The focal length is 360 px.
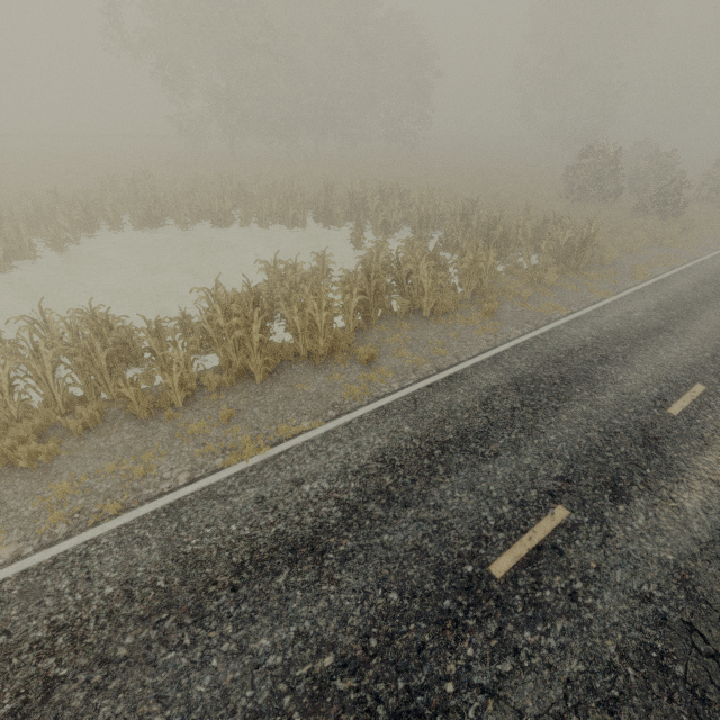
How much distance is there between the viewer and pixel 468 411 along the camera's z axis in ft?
24.8

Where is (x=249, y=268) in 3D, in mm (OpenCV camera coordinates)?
(-4812, -3981, 15633)

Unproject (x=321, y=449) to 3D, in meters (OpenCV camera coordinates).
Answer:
(-0.71, 1.64, 6.62)

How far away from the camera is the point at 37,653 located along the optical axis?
406cm

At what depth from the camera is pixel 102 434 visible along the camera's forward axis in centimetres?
691

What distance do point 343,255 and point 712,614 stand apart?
52.0 ft

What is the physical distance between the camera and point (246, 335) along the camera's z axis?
7.49 m

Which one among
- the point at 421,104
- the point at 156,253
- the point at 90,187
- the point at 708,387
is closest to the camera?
the point at 708,387

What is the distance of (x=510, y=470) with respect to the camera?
631 centimetres

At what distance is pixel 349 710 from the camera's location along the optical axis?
12.3 feet

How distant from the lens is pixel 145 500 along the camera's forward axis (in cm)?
582

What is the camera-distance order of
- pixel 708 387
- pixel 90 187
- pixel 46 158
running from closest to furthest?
1. pixel 708 387
2. pixel 90 187
3. pixel 46 158

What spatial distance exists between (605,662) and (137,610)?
5.62m

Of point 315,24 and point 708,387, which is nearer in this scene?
point 708,387

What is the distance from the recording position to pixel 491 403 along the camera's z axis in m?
7.77

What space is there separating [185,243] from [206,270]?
365cm

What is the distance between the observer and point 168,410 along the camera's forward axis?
23.6 ft

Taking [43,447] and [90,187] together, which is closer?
[43,447]

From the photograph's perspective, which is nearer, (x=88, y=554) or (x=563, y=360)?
(x=88, y=554)

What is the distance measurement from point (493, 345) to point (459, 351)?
1.05 metres

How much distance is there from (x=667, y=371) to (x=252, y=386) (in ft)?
33.2
